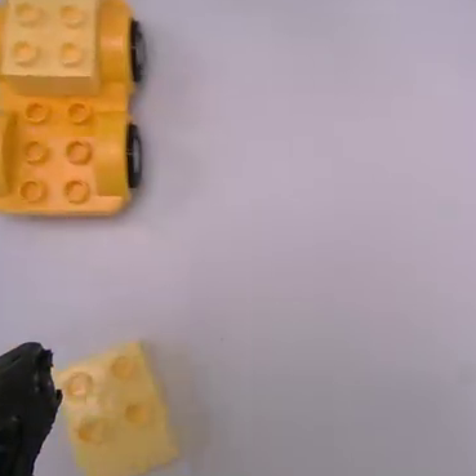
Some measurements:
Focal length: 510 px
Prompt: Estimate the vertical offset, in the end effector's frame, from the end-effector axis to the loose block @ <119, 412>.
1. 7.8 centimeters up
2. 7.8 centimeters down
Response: 2.

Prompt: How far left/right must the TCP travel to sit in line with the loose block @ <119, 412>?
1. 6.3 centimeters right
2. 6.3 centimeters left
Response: 2.

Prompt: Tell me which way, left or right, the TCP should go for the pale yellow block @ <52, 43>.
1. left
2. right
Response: 1.

